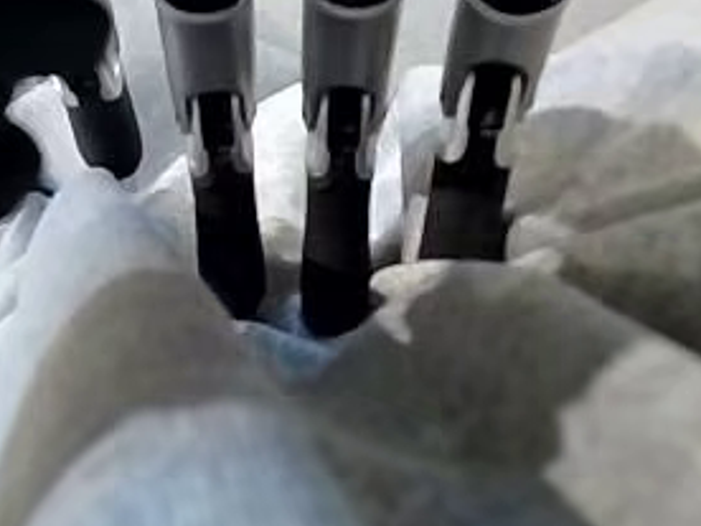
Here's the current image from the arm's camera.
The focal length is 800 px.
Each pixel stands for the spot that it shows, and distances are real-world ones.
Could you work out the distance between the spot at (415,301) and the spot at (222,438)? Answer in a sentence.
The spot at (415,301) and the spot at (222,438) sit about 0.043 metres from each other.
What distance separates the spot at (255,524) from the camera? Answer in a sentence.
The spot at (255,524) appears at a camera distance of 0.066 metres.
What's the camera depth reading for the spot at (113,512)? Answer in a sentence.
Measured from the camera, the spot at (113,512) is 0.069 metres away.
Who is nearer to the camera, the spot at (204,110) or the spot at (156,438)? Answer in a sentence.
Of the spot at (204,110) and the spot at (156,438), nearest the camera position is the spot at (156,438).
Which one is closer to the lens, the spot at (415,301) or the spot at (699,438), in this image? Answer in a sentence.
Depth-wise, of the spot at (415,301) and the spot at (699,438), the nearer is the spot at (699,438).
